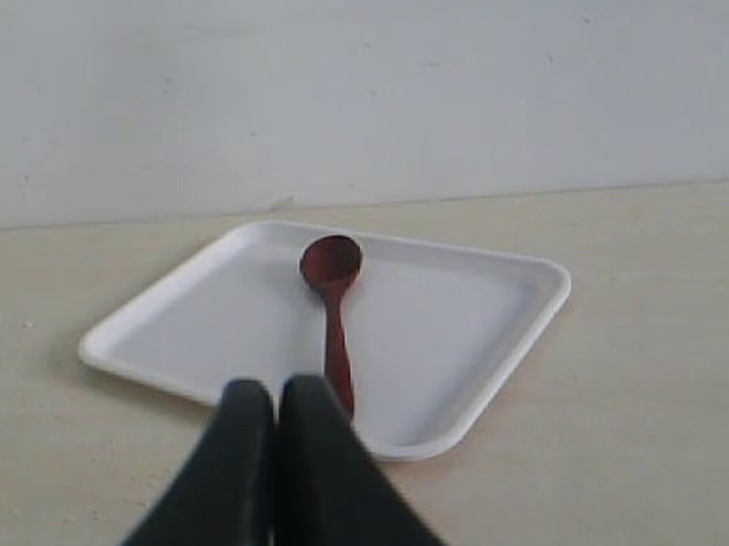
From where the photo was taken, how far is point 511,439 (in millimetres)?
458

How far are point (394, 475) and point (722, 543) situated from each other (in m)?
0.138

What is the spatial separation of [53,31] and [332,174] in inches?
9.26

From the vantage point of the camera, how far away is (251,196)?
72.2cm

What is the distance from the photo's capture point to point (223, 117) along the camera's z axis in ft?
2.256

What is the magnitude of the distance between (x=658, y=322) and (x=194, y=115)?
36.0cm

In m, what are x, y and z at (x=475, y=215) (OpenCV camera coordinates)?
(0.079, -0.042, 0.674)

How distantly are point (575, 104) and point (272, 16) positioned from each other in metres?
0.218

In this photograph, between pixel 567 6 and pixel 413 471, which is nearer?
pixel 413 471

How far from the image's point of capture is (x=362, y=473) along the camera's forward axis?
0.307 feet

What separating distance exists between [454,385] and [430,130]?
239 millimetres

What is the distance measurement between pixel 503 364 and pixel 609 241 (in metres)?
0.158

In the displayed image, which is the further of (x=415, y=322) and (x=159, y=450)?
(x=415, y=322)

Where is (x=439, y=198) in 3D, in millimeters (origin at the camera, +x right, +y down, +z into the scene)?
(56, -56, 700)

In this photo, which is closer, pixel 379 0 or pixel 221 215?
pixel 379 0

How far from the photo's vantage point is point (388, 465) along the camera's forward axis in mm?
454

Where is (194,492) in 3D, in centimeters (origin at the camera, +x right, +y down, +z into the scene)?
(-1.6, 2.0, 8.7)

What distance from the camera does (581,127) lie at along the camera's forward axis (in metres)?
0.656

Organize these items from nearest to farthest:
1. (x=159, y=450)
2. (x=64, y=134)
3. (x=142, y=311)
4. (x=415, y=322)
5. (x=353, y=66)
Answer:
1. (x=159, y=450)
2. (x=415, y=322)
3. (x=142, y=311)
4. (x=353, y=66)
5. (x=64, y=134)

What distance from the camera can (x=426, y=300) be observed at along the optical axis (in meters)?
0.575

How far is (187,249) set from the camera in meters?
0.694

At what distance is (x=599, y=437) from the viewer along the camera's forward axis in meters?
0.451

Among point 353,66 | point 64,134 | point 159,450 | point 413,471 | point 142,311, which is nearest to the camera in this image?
point 413,471
